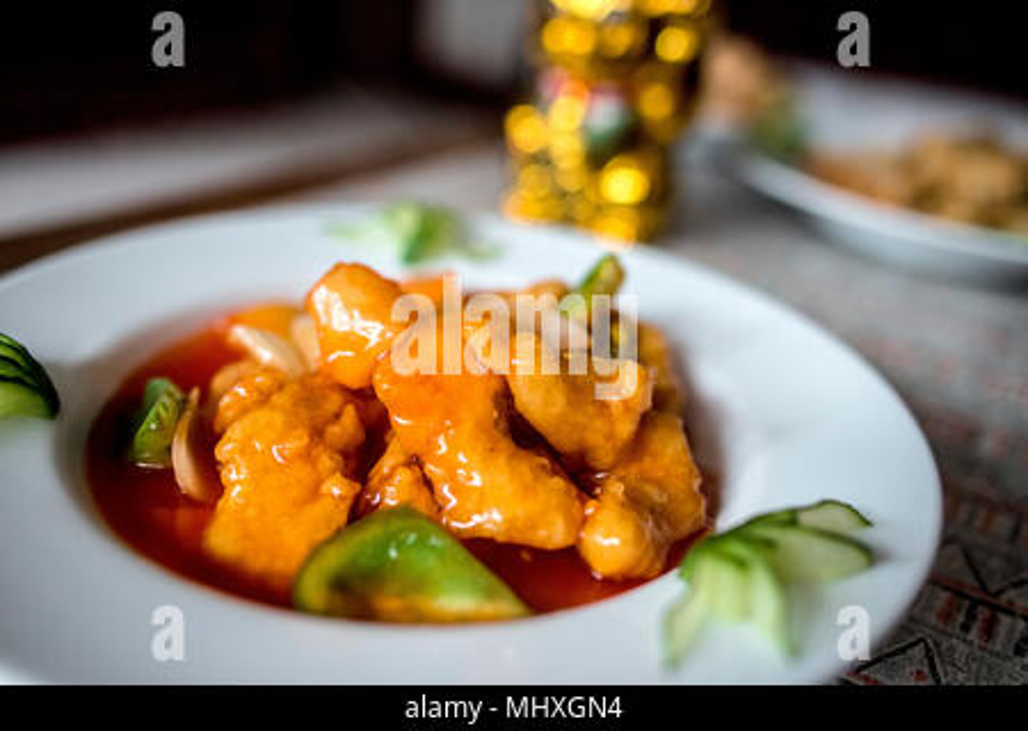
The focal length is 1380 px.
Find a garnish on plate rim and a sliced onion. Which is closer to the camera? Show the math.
Garnish on plate rim: pixel (764, 572), depth ≈ 32.0 cm
Sliced onion: pixel (193, 455), depth ≈ 38.9 cm
Comparison: 32.0 < 38.9
Closer: garnish on plate rim
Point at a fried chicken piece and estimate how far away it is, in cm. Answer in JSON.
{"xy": [286, 478], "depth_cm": 36.7}
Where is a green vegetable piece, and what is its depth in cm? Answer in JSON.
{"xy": [400, 574], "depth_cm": 33.7}
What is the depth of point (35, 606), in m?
0.309
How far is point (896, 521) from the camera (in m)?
0.348
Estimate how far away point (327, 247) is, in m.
0.507
